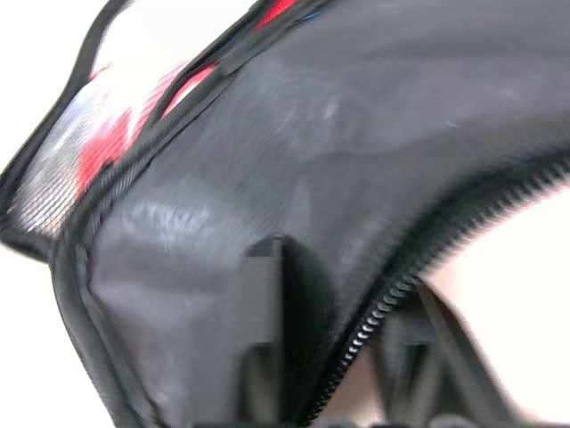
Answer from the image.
Prompt: At what distance from the camera does the surface at (290, 200) appear, in inches? Answer in JSON.
Response: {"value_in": 4.0}

Prompt: When you look at this picture and think about how far things are from the camera, which would you say is nearer, the surface at (24, 207) or the surface at (118, 227)? Answer in JSON.
Response: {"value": "surface at (118, 227)"}

Prompt: How far do you reckon the surface at (290, 200) is from the surface at (266, 132), in inches? Answer in JSON.
Response: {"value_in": 1.2}

Prompt: Compared with the surface at (348, 138), is the surface at (183, 135) farther from the camera? Answer in JSON.
Response: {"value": true}

Prompt: Need depth of the surface at (266, 132) from the camera. In inches, please. Answer in JSON.
Response: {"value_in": 4.6}

Prompt: How much is the distance from the surface at (24, 207) to the surface at (348, 138), in inches? Answer in JSON.
Response: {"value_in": 5.8}

Prompt: How far does the surface at (253, 168) lie from the point of view of this shot, in inches? Answer in JSON.
Response: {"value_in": 4.5}

